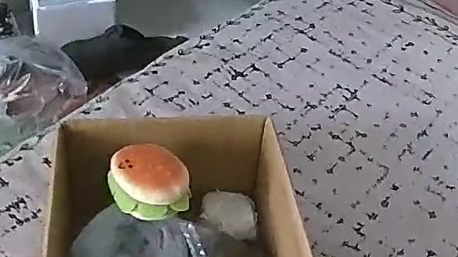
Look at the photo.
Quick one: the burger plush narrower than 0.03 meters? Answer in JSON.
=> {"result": false}
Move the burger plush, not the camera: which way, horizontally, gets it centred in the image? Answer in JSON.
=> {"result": "right"}
